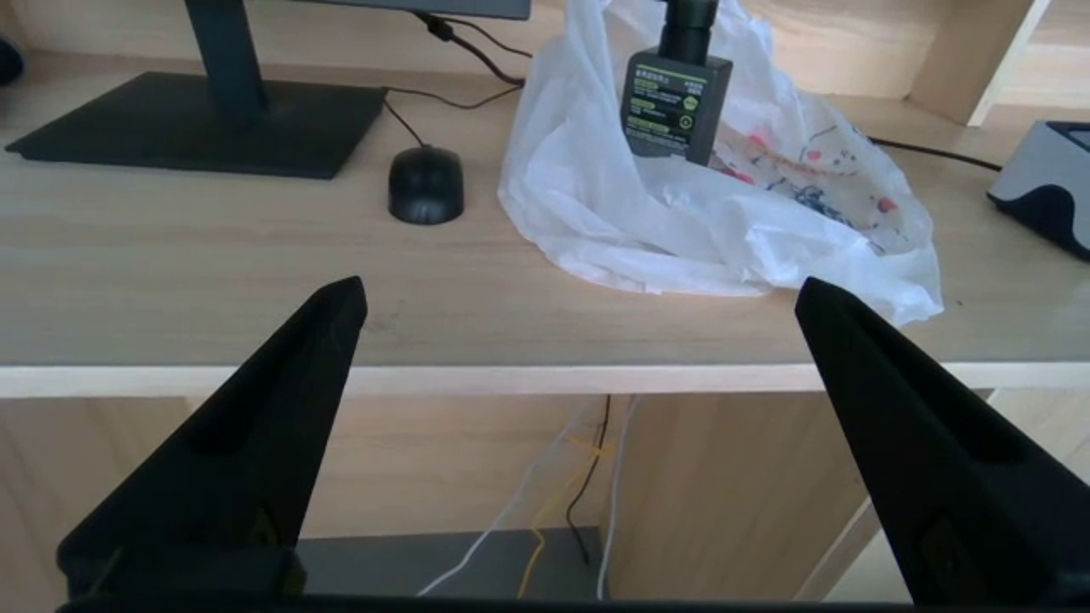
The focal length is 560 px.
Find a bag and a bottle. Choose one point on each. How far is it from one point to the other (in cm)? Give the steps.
Bag: pixel (801, 210), depth ≈ 26.3 cm
Bottle: pixel (678, 79), depth ≈ 36.6 cm
Gap across the image ≈ 11.0 cm
Depth gap = 36.6 - 26.3 = 10.3 cm
Straight-line distance = √(gap across the image² + depth gap²) = √(11.0² + 10.3²) = 15.1 cm
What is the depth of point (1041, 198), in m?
0.43
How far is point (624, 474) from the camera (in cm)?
99.1
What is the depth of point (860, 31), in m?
0.67
